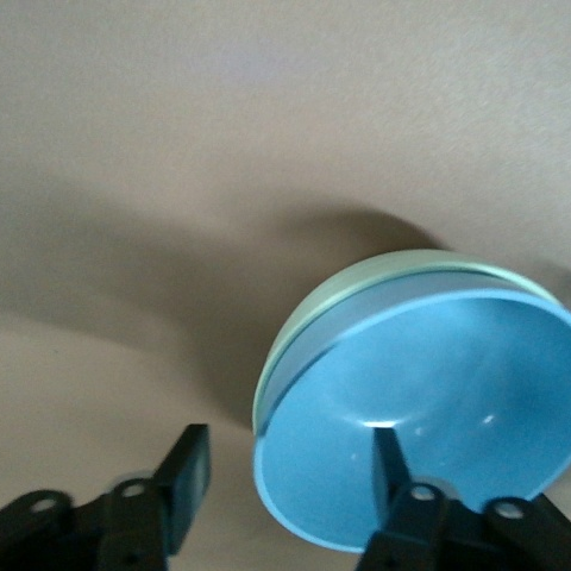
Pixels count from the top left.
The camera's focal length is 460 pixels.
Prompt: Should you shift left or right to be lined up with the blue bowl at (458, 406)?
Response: right

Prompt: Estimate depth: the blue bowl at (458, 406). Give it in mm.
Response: 220 millimeters

